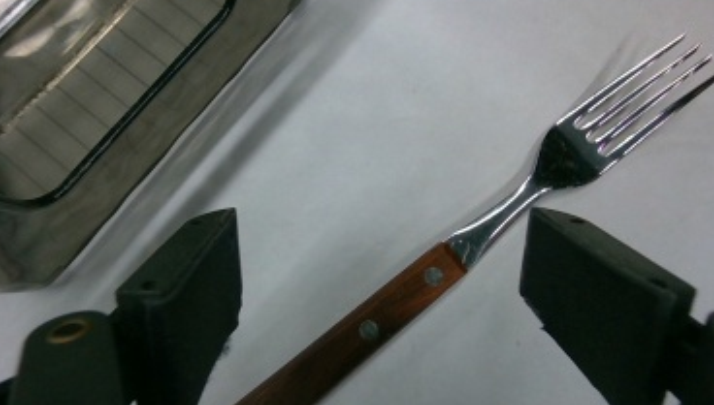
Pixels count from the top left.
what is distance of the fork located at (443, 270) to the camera 13.8 cm
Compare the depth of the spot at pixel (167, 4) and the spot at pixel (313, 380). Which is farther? The spot at pixel (167, 4)
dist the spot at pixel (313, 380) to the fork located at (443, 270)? 5.5 cm
